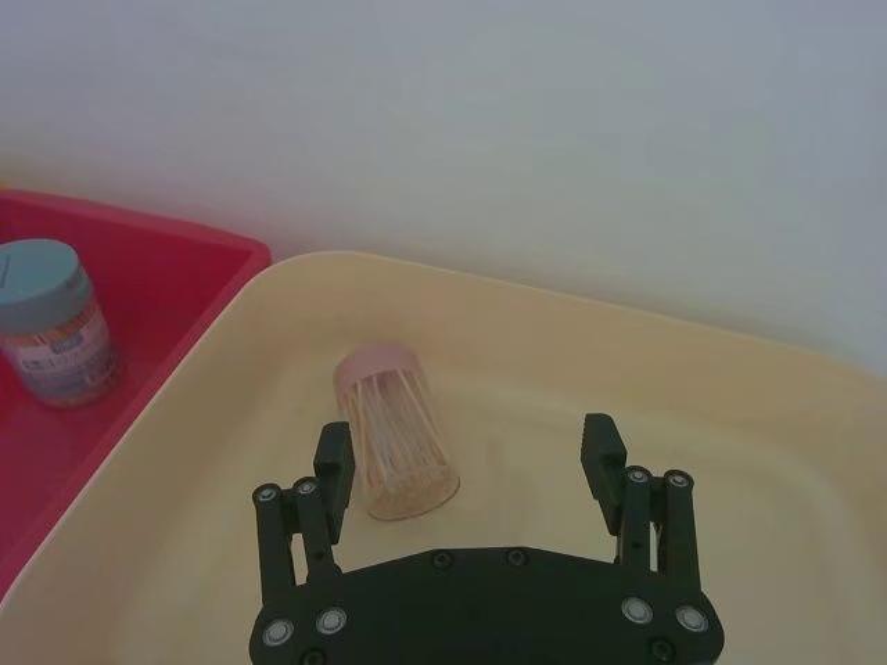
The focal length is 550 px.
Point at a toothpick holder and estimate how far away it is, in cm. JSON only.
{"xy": [395, 437], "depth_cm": 26.3}
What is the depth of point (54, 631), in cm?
18.1
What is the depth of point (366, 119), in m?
0.30
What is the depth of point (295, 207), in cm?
35.5
